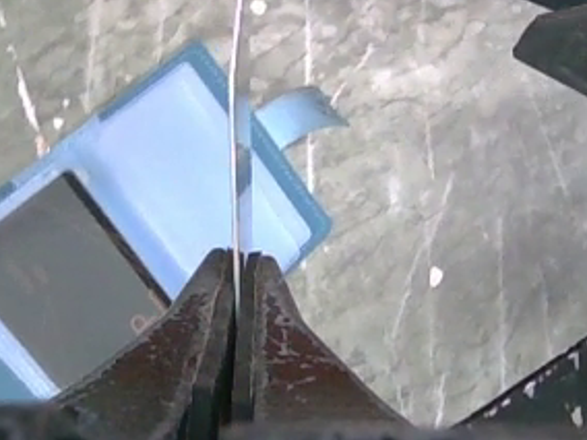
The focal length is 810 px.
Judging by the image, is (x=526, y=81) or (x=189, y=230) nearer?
(x=189, y=230)

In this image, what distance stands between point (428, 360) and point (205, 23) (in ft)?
0.641

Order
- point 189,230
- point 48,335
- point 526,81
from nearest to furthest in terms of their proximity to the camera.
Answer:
point 48,335, point 189,230, point 526,81

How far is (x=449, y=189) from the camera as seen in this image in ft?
1.390

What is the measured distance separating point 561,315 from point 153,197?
10.09 inches

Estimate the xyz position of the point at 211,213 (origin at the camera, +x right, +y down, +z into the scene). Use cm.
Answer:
(-3.5, -0.3, 34.3)

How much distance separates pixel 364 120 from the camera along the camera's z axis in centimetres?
39.6

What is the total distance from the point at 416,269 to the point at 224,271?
0.922ft

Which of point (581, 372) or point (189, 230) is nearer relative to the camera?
point (189, 230)

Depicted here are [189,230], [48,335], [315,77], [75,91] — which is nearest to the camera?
[48,335]

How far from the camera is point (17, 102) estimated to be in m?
0.301

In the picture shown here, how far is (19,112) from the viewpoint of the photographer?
0.302 meters

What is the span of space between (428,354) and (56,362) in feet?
0.623

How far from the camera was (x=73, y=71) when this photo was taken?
12.40 inches

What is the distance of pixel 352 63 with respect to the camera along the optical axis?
39.5cm

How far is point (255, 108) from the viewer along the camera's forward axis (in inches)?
14.21

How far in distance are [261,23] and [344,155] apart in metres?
0.073

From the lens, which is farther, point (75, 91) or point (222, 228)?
point (222, 228)

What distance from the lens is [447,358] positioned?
41.3 centimetres

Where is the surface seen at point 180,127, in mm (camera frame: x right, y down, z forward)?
(-47, -39, 339)

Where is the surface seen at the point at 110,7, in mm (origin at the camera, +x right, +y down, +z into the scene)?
(-75, -87, 326)

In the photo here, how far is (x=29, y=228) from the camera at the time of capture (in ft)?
0.953

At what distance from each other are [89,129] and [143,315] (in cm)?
7.5
